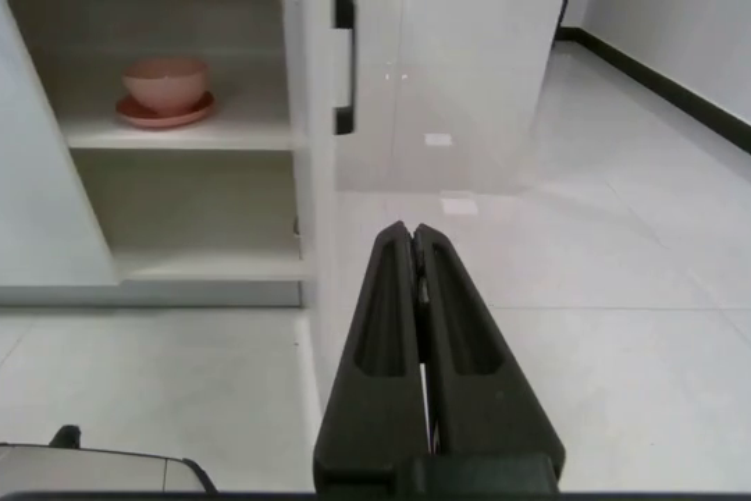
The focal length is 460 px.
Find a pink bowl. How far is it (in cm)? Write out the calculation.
Pixel: (164, 81)
Endpoints: (125, 86), (206, 86)
Apparent size = 206 - 125 = 81 px
True size ≈ 12.8 cm
Depth = focal length * true size / apparent size = 460 * 12.8 / 81 = 72.7 cm
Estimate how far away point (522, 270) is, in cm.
114.0
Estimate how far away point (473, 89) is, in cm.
128.3
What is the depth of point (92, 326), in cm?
94.4
